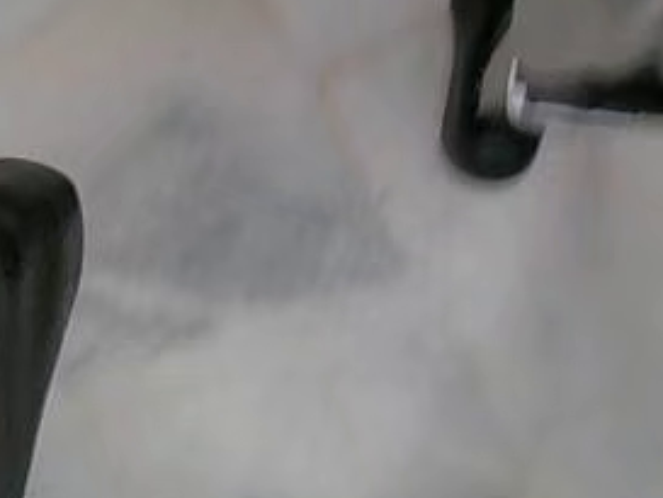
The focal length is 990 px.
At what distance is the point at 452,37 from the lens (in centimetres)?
57.3

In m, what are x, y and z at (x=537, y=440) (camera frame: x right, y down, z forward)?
(0.132, 0.122, 0.644)

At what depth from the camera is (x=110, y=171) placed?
0.60 m

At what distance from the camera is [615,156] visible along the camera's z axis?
1.937ft

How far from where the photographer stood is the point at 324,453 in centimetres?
64.9

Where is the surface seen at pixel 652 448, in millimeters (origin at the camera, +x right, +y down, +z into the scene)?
(205, 126, 644)

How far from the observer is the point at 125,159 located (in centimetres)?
59.6

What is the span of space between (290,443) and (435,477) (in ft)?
0.32

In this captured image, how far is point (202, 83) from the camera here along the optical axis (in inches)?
22.91

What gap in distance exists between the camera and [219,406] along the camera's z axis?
641 mm

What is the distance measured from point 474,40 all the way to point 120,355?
297 millimetres

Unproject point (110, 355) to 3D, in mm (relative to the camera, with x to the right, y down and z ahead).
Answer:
(-141, 67, 632)

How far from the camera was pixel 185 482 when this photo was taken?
656 mm

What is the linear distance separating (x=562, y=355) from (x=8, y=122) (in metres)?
0.37

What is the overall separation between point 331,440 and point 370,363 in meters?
0.06

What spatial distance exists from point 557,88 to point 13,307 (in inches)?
11.52

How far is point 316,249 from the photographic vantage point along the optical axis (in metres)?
0.61

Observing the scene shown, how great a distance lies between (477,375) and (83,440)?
25.7cm
